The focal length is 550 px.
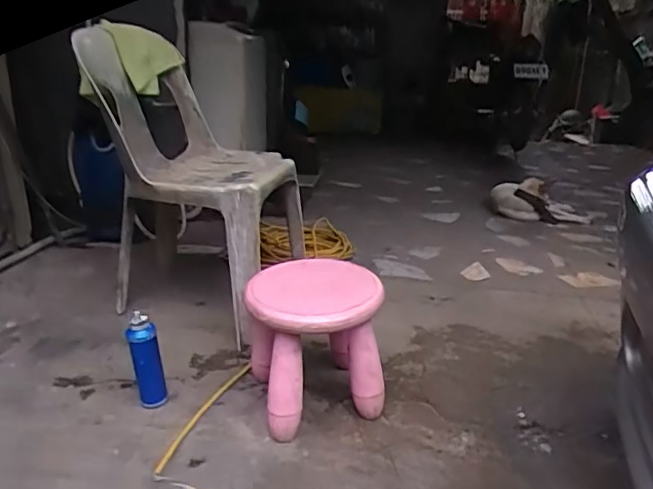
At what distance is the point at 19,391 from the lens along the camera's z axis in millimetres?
1342

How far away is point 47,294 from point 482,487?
143.9 cm

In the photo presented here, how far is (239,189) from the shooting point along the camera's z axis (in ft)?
4.52

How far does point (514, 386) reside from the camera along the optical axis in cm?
128.4

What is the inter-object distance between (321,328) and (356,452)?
0.916ft

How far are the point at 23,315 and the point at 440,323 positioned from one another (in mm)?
1255

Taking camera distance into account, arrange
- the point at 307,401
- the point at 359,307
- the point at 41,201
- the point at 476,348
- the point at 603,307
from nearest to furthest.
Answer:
the point at 359,307, the point at 307,401, the point at 476,348, the point at 603,307, the point at 41,201

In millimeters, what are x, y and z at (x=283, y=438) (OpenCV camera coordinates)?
(-88, 394, 1116)

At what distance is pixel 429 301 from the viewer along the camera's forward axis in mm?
1679

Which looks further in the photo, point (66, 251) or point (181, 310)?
point (66, 251)

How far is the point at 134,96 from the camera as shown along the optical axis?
1599mm

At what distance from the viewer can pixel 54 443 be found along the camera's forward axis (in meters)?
1.18

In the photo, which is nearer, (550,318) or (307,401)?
(307,401)

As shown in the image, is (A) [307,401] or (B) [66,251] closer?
(A) [307,401]

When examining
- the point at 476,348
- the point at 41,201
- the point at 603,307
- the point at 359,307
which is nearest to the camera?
the point at 359,307

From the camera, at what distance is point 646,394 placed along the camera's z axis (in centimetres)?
78.6

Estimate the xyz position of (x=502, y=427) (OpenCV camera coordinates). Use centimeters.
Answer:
(37.1, 38.8, 116.0)

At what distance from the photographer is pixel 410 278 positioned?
1.81 meters

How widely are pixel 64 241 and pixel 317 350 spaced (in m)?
1.20

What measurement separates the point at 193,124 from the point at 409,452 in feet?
3.83

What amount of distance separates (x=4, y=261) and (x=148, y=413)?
1.06 meters

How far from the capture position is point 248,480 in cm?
104.9

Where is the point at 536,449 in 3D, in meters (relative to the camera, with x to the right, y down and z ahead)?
(0.425, 0.414, 1.110)
